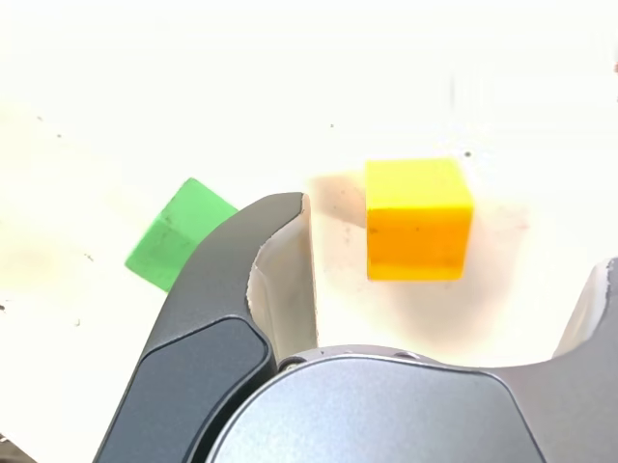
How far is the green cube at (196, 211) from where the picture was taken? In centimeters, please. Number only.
18.0
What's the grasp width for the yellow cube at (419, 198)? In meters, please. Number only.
0.040
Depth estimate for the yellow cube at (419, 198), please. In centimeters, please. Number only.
14.9
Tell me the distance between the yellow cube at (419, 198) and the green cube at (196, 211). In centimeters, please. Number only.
10.2
